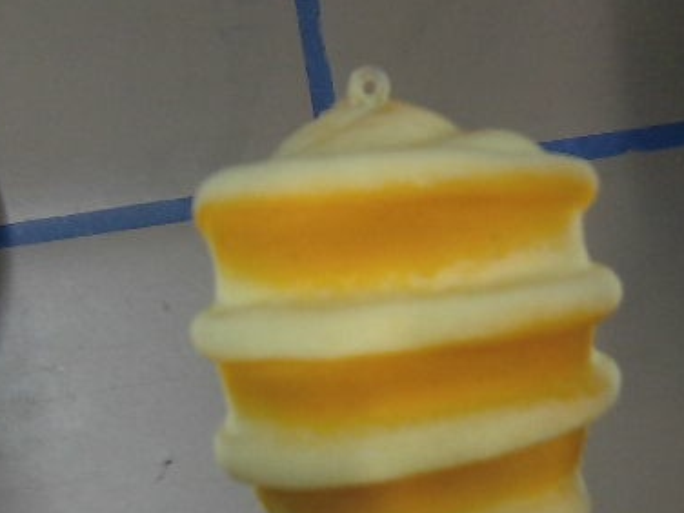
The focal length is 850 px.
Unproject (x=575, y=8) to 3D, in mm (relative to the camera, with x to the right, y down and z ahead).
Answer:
(95, -100, 346)

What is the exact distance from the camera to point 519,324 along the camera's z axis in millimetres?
109

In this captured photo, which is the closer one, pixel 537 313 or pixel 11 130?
pixel 537 313

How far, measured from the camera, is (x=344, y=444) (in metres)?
0.108

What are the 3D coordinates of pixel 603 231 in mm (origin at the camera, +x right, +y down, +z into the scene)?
(110, -10, 357)

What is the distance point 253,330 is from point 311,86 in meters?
0.254

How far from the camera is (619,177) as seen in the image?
35.4cm

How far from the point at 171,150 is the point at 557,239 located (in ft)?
0.871

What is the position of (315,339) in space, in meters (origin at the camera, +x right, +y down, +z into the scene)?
(-0.003, 0.011, 0.108)

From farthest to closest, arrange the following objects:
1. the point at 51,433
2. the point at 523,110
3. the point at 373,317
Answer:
the point at 51,433, the point at 523,110, the point at 373,317

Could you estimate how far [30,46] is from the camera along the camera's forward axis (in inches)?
13.98

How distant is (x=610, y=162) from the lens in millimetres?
353

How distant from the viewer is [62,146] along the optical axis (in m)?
0.359

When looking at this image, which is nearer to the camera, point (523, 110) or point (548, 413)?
point (548, 413)

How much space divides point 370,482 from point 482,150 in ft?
0.152

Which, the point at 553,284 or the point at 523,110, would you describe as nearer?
the point at 553,284

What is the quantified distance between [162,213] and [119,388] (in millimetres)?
80

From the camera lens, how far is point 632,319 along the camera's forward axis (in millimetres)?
361

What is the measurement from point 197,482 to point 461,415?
0.951 feet

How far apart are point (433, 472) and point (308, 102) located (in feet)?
0.862

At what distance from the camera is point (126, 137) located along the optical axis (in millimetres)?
358

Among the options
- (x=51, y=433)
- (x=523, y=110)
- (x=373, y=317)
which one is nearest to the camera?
(x=373, y=317)

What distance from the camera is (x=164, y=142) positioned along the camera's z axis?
35.8 centimetres
